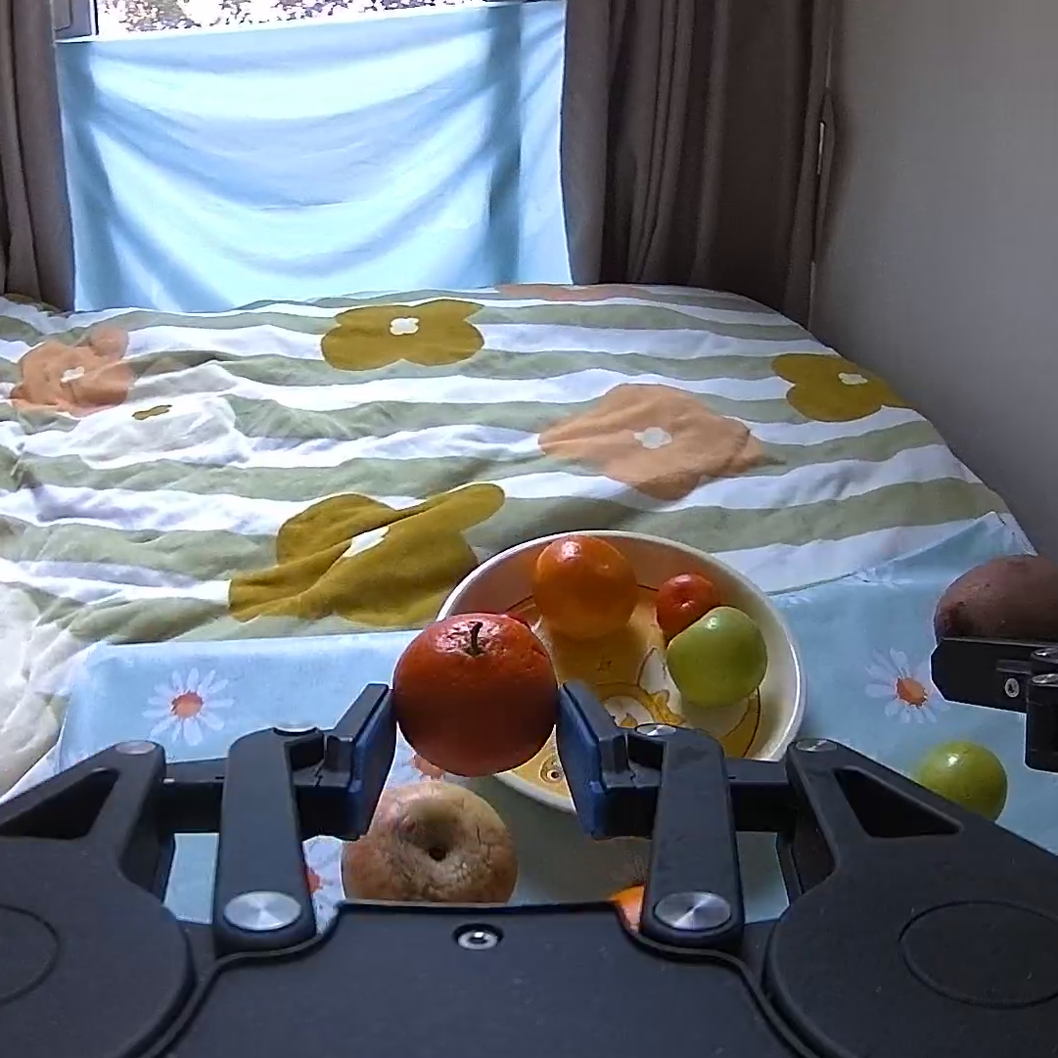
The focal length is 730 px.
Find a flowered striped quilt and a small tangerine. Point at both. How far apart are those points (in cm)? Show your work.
Flowered striped quilt: at (295, 445), depth ≈ 94.4 cm
Small tangerine: at (686, 603), depth ≈ 40.0 cm
Difference in the image plane ≈ 39.3 cm
Depth difference = 94.4 − 40.0 = 54.4 cm
Distance = √(difference in the image plane² + depth difference²) = √(39.3² + 54.4²) = 67.1 cm
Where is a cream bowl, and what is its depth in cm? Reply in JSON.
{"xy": [777, 640], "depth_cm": 38.1}
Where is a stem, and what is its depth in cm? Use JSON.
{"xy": [474, 637], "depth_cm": 14.4}
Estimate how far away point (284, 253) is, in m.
1.493
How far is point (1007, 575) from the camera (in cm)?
17.3
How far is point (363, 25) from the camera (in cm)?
122.9
